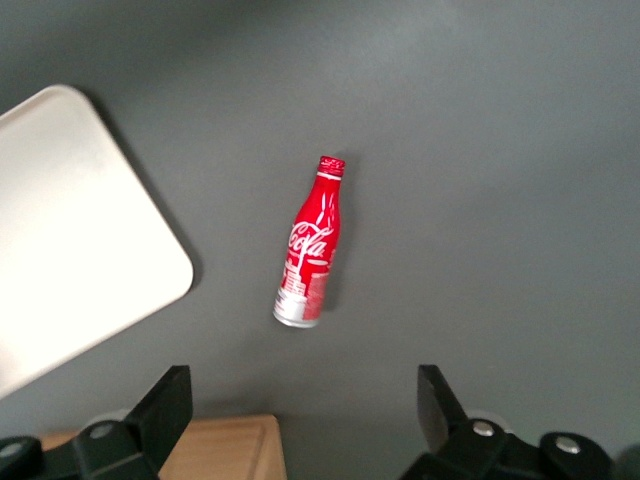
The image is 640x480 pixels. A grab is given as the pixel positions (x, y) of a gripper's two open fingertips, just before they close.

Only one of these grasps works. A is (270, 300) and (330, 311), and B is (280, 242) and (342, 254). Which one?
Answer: B

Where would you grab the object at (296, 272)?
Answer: [[281, 234], [344, 249]]

